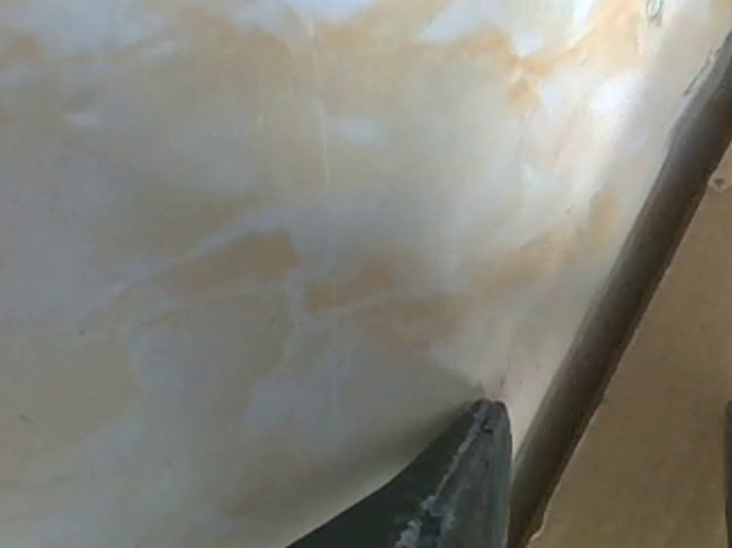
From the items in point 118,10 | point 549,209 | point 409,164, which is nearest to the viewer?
point 118,10

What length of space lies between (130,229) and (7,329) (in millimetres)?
13

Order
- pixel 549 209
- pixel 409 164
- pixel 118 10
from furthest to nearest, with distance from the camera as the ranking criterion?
pixel 549 209
pixel 409 164
pixel 118 10

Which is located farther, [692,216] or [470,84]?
[692,216]

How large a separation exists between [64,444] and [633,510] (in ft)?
0.283

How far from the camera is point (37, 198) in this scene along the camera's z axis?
0.089 meters

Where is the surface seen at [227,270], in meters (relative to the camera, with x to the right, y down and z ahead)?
(-0.013, 0.000, 0.105)

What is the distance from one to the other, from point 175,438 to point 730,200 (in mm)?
87

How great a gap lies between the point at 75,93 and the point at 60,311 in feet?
0.065

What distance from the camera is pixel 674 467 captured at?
146mm

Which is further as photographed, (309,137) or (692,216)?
(692,216)

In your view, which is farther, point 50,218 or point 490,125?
point 490,125

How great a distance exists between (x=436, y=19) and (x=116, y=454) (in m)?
0.056

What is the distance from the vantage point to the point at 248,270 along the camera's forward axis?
10.7cm

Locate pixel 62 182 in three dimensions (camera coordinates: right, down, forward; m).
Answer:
(-0.024, -0.008, 0.090)

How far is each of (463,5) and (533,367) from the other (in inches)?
2.54

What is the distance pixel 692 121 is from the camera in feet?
0.507

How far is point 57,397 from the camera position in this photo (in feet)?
0.326

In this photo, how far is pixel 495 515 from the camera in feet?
0.416

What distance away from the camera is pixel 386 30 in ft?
0.344

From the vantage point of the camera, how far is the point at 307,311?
115 millimetres

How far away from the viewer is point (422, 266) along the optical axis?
12.5cm

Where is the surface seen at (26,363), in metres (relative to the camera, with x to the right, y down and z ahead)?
(-0.029, 0.008, 0.095)
